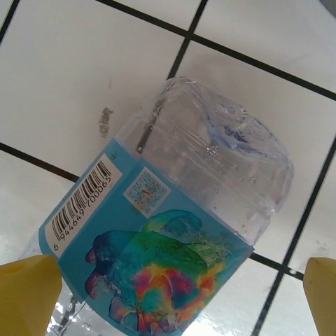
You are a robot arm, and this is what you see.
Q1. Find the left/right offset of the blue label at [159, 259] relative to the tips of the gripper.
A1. Left 8 mm

